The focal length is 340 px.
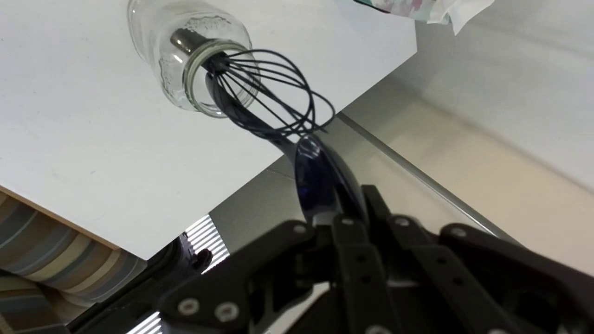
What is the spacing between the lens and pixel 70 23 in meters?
0.34

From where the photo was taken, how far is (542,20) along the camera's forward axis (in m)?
0.68

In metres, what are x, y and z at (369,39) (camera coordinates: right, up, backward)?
(0.119, 0.212, -0.556)

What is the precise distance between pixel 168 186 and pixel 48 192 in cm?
14.7

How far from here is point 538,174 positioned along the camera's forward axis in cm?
82.9

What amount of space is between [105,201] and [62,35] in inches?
8.85

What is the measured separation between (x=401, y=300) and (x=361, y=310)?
0.02m

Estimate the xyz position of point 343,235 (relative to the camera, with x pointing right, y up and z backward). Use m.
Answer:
(0.016, -0.023, -0.118)

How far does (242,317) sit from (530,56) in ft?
2.87

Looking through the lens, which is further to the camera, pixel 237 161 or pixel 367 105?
pixel 367 105

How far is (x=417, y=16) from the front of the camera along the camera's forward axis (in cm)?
37.7

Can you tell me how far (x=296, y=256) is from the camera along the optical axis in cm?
11.2

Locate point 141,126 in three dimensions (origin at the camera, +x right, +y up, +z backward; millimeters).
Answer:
(-200, 55, -438)

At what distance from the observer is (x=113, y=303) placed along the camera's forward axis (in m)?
0.90

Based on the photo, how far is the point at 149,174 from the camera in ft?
1.59

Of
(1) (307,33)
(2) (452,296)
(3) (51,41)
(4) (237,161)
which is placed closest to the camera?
(2) (452,296)

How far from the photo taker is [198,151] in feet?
1.67

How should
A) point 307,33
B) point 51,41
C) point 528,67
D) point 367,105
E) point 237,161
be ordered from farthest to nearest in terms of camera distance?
point 367,105 → point 528,67 → point 237,161 → point 307,33 → point 51,41

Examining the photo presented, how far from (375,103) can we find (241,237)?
63.3 centimetres

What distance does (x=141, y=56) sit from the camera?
0.38 m

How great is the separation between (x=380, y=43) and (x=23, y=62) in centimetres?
48.5

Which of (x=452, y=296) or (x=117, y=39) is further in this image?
(x=117, y=39)
